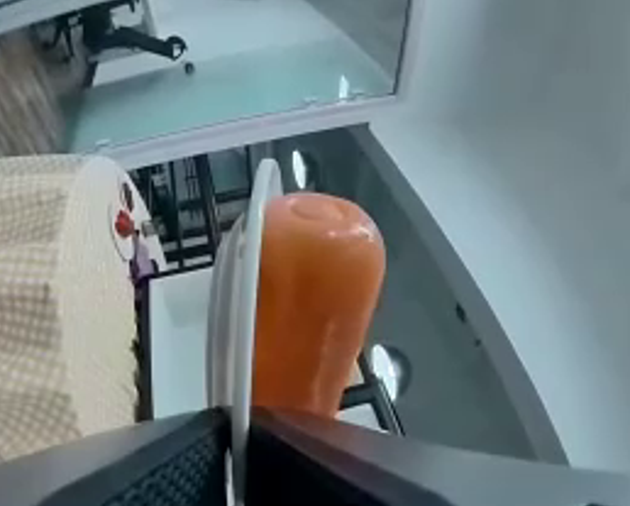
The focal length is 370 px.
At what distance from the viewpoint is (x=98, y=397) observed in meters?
0.46

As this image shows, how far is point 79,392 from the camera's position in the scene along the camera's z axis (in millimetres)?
410

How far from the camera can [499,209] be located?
6.277ft

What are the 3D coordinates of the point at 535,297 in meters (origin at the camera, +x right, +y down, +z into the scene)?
(0.993, 0.202, 1.593)

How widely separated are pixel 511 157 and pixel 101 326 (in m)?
2.40

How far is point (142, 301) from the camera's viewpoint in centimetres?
74.4

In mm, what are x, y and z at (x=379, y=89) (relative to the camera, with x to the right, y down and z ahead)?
(424, -1003, 2184)

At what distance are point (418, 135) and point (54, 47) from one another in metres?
2.48

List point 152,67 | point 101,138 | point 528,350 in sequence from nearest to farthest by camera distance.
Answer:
point 528,350
point 101,138
point 152,67

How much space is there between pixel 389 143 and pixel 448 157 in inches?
14.09

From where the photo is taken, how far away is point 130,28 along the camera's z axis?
2.15 m

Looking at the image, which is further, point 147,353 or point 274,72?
point 274,72

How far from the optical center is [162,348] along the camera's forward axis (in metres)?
0.74

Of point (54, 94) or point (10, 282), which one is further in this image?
point (54, 94)

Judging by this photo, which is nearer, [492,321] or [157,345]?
[157,345]

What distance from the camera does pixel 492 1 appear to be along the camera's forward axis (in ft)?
5.88

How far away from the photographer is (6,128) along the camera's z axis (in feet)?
4.09

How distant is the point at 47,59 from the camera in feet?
5.75

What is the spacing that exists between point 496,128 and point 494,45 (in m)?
0.56

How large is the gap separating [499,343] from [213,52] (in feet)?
8.29

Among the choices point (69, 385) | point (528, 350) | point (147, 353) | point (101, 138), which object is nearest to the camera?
point (69, 385)

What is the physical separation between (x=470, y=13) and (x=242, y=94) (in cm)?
141.0

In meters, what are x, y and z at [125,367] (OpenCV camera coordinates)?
(-0.336, 0.216, 0.601)
